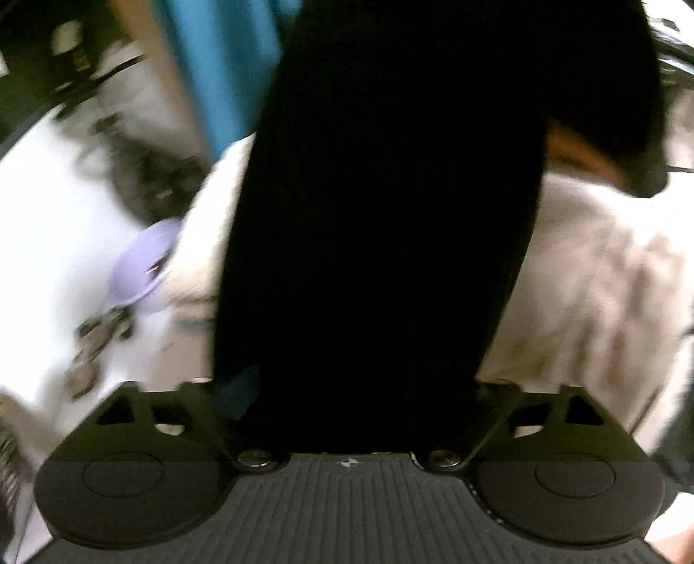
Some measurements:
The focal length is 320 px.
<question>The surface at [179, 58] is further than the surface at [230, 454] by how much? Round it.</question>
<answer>0.27 m</answer>
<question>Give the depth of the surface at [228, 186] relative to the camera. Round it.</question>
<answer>0.41 m</answer>
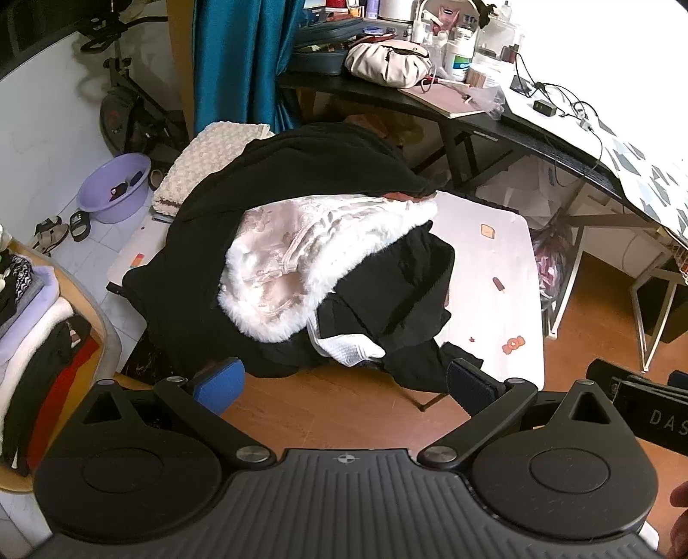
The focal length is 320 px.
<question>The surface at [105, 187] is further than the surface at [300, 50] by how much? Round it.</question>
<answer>0.68 m</answer>
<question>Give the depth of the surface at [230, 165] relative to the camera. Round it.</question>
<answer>0.56 m</answer>
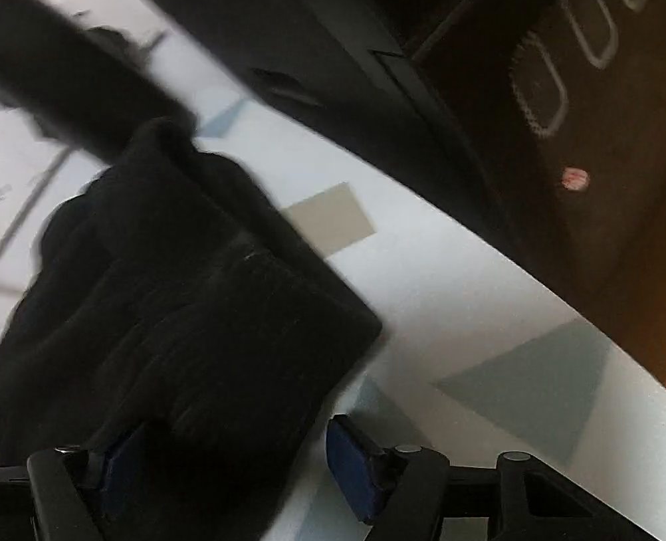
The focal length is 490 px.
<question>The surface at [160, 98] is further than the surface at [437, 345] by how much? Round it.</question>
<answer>0.18 m</answer>
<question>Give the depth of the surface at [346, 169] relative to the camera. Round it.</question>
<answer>0.26 m</answer>
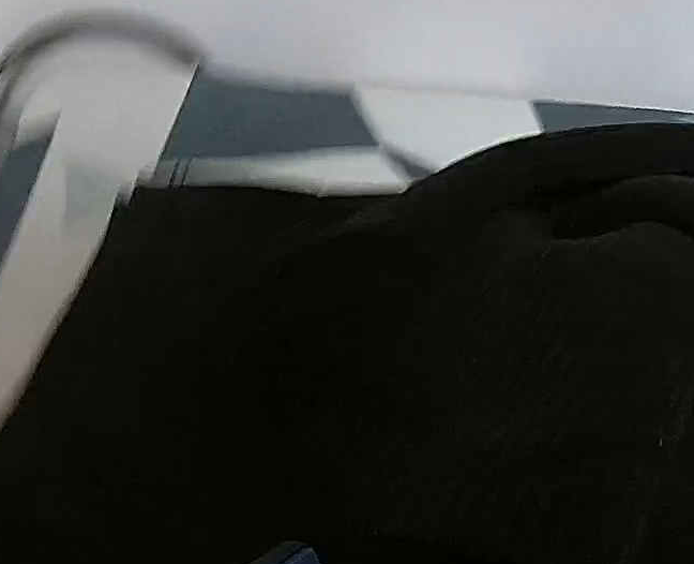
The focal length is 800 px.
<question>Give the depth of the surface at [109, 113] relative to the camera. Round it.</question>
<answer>0.38 m</answer>
